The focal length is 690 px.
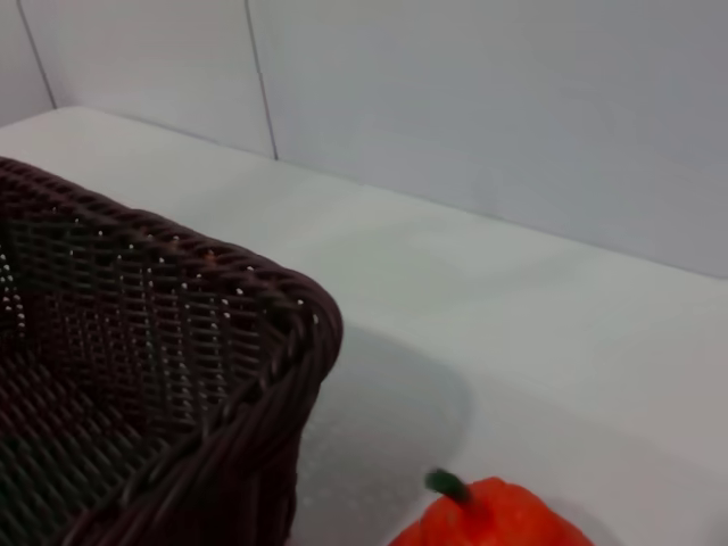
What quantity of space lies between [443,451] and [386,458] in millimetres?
34

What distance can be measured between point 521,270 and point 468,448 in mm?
195

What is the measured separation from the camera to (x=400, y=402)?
428mm

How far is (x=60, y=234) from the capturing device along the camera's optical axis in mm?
415

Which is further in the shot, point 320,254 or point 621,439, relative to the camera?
point 320,254

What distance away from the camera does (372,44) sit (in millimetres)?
603

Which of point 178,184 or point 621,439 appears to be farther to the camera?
point 178,184

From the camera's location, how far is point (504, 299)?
0.52m

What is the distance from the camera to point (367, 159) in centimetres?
68.0

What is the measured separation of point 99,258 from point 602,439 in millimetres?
306

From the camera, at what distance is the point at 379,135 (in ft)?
2.15

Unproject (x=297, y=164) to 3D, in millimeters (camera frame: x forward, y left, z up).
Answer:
(752, 81, 120)

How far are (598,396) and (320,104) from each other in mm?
402

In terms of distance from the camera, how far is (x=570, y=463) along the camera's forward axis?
14.97 inches

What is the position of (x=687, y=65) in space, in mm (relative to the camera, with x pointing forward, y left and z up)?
(451, -205, 136)

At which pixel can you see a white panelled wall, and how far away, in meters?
(455, 104), 0.581 meters

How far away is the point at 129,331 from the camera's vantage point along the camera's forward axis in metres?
0.40
